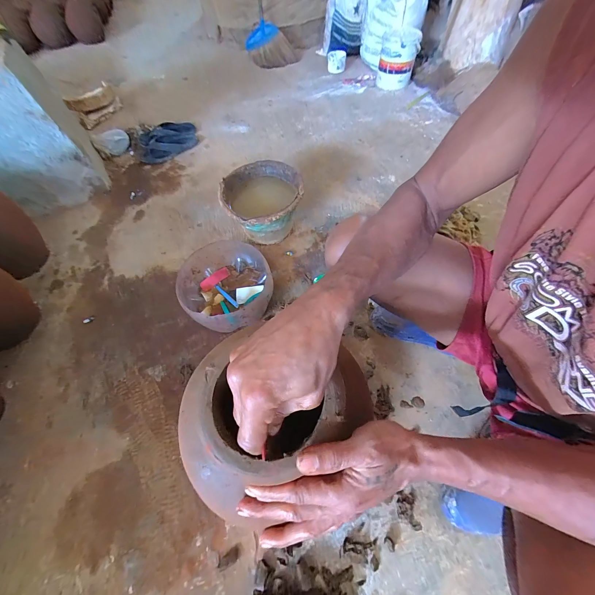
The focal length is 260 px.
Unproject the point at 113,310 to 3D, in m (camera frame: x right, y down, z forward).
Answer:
(-0.556, 0.040, 0.773)

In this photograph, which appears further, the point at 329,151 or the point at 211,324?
the point at 329,151

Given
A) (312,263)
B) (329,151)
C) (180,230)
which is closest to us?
(312,263)

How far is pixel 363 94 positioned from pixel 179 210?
41.26 inches

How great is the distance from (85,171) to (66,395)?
32.02 inches

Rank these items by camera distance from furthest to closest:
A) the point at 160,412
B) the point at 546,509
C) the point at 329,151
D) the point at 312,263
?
the point at 329,151 > the point at 312,263 > the point at 160,412 > the point at 546,509

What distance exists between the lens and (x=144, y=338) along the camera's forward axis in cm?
72.2

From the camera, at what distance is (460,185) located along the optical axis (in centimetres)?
25.7

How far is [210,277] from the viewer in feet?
2.507

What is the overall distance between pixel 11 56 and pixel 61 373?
1.056 m

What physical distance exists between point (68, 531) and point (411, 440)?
716 millimetres

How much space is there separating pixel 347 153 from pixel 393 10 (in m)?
0.685

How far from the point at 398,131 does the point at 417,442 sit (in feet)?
4.102

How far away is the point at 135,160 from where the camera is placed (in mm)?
1154

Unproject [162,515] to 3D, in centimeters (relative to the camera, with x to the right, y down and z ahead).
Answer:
(-27.7, 44.8, 52.5)

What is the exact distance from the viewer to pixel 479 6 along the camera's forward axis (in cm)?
105.0

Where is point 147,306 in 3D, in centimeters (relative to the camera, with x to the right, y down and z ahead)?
(-45.2, 2.8, 76.9)

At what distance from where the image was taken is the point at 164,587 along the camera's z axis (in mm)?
470

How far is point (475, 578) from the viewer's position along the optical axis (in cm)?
46.3

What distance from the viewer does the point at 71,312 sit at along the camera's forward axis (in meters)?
0.776

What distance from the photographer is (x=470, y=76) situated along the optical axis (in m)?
1.089

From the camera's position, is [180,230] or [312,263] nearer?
[312,263]

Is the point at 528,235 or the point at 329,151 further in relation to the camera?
the point at 329,151
